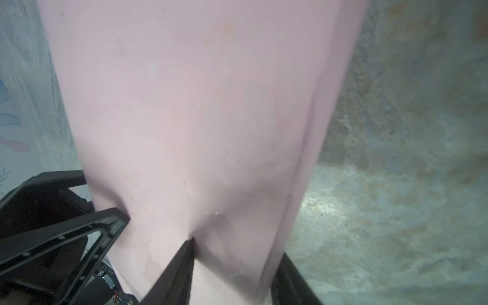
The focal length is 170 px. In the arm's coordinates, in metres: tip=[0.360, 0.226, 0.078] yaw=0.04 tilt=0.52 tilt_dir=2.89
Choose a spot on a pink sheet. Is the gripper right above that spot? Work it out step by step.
Pink sheet: at (200, 88)
Going straight down, the gripper lands at: (229, 250)
Offset right in the image ≈ 0.001 m
Offset up in the image ≈ 0.079 m
Image right, in the arm's axes = (cos(yaw), sin(yaw)) = (cos(0.04), sin(0.04)) = (0.999, 0.040)
Image up, in the arm's axes = (-sin(yaw), cos(yaw)) = (-0.040, 0.999)
Move = offset right * image right + offset up * image up = 0.001 * (0.999, 0.040) + 0.079 * (-0.040, 0.999) = (-0.002, 0.079) m
Goal = tip + move = (0.360, 0.226) + (-0.002, 0.079) = (0.358, 0.305) m
Distance to move = sqrt((-0.002)^2 + 0.079^2) = 0.079 m
Lined up (within 0.02 m)? 0.079 >= 0.02, so no
